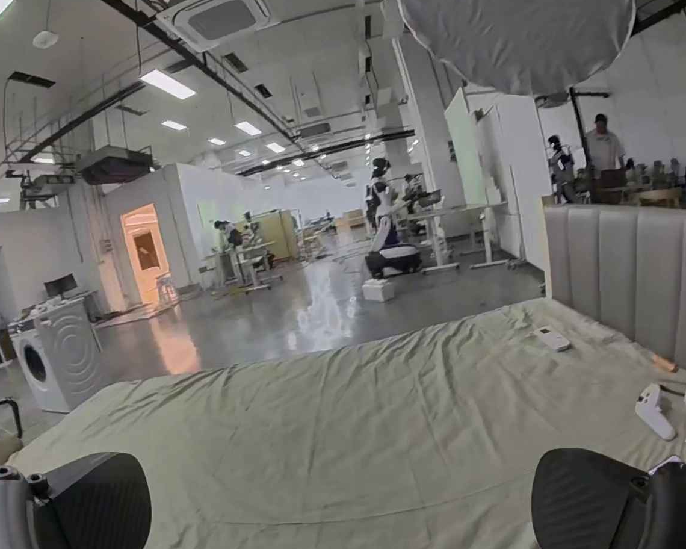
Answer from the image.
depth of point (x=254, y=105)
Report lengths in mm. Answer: about 6678 mm
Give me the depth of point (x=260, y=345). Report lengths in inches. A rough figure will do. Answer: about 119 in
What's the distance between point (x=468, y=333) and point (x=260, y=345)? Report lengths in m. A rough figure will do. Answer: about 2.32 m
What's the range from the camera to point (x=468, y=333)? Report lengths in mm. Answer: about 1076 mm
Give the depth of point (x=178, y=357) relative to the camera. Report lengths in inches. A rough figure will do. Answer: about 125 in
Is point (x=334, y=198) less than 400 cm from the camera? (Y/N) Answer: N
